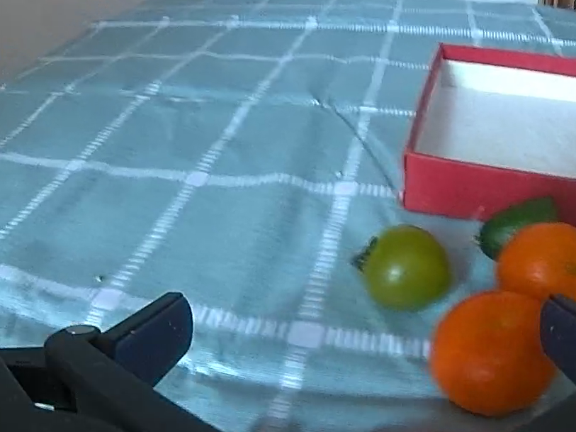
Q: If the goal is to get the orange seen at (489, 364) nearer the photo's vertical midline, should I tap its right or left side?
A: right
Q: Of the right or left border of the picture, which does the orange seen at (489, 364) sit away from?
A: left
